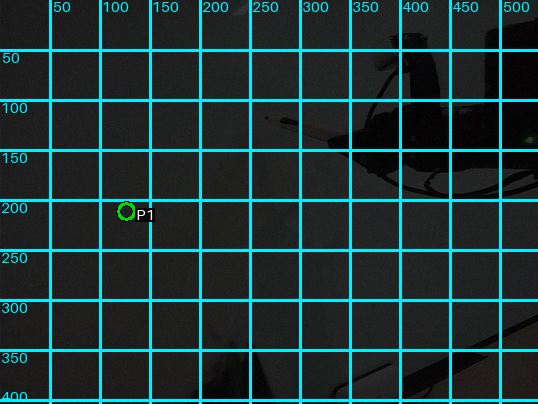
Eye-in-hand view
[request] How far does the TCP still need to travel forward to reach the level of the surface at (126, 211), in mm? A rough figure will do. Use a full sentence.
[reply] Along the tool axis, the surface at (126, 211) sits beyond the tool tip by 351 mm.
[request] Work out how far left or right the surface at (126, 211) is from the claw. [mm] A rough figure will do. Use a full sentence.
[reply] The arm's lateral step to align the jaws with the surface at (126, 211) is 183 mm to the left.
